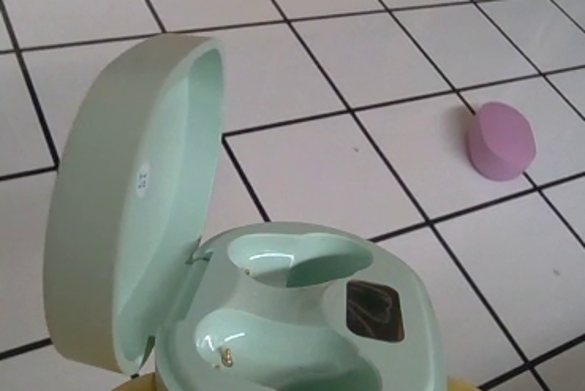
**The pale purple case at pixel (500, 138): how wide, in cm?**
Best guess: 4.4 centimetres.

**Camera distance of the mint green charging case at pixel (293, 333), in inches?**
3.4 inches.

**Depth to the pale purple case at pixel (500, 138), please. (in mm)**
The pale purple case at pixel (500, 138) sits about 423 millimetres away.

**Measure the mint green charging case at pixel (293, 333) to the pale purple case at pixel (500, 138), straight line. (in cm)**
It's about 37.3 centimetres.

